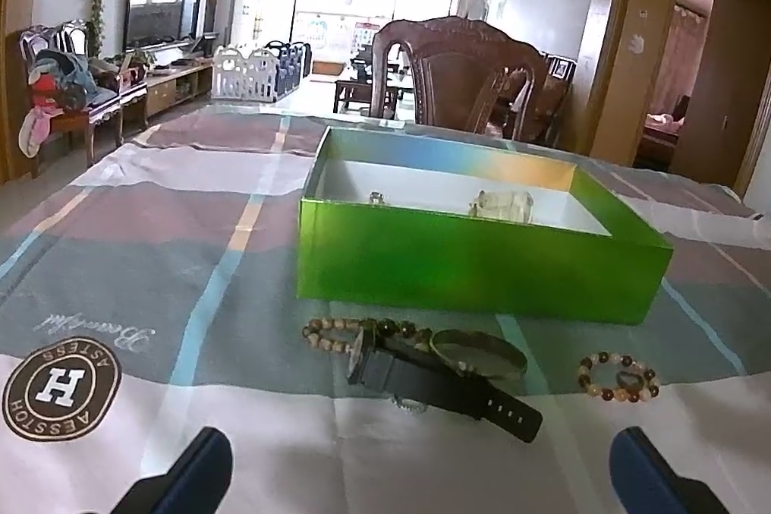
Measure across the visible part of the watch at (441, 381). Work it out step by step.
Actual span ≈ 10.5 cm
Edge pixels: (350, 351), (541, 415)
Span in the image = sqrt((541 - 350)^2 + (415 - 351)^2) = 201 px
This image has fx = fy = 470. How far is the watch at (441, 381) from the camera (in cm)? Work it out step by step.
Depth = focal length * actual span / span in the image = 470 * 10.5 / 201 = 24.6 cm
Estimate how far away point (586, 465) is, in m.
0.23
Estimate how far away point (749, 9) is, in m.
2.20
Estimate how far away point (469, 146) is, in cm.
46.4
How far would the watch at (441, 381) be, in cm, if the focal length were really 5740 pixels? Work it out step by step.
Depth = focal length * actual span / span in the image = 5740 * 10.5 / 201 = 299.9 cm
